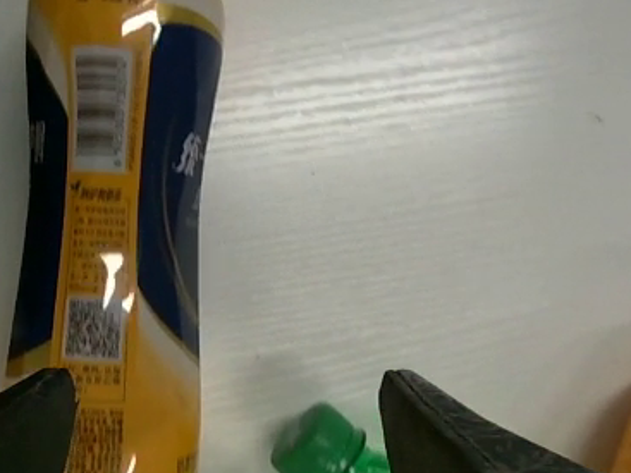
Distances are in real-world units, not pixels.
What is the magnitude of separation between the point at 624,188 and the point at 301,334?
0.481 feet

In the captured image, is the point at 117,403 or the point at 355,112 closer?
the point at 117,403

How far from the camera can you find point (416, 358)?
0.883ft

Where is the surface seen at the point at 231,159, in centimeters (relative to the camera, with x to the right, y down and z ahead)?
(-3.2, -2.9, 26.0)

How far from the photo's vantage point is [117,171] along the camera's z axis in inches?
7.73

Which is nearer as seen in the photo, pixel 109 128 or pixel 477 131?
pixel 109 128

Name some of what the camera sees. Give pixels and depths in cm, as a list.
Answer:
- yellow bottle [119,231]: 19.6 cm

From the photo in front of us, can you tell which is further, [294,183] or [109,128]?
[294,183]

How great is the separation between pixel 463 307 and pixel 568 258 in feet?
0.16

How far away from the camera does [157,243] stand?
201mm

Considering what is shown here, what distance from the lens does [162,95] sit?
201mm

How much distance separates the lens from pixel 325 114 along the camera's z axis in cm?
26.8

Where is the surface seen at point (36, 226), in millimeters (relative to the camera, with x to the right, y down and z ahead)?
(-85, -3, 199)

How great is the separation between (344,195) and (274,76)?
0.173ft

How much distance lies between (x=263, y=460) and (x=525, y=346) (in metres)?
0.12

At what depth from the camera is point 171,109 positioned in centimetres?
20.3

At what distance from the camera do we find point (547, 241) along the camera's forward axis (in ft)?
0.93

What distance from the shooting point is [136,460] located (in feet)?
0.62
